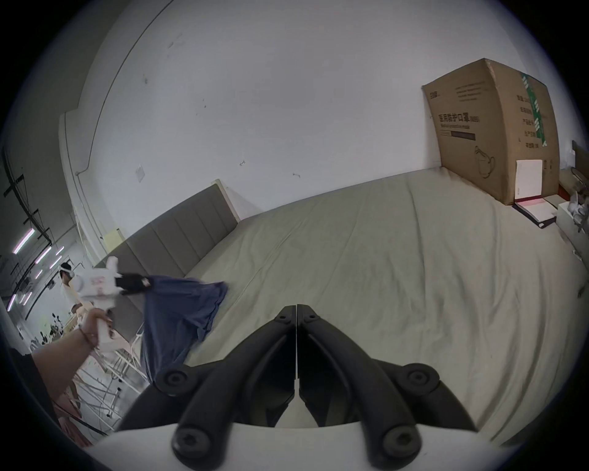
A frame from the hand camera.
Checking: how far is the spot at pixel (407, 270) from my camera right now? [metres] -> 0.329
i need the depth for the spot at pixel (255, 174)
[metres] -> 1.152
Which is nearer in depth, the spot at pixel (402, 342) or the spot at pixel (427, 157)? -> spot at pixel (402, 342)
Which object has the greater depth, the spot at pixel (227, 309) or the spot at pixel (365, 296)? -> spot at pixel (227, 309)
